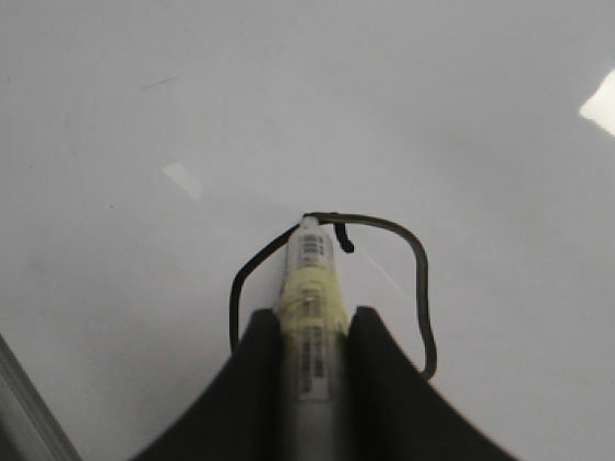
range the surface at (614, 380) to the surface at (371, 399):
124 millimeters
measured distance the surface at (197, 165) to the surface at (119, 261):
51 millimeters
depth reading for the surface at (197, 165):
218 millimeters
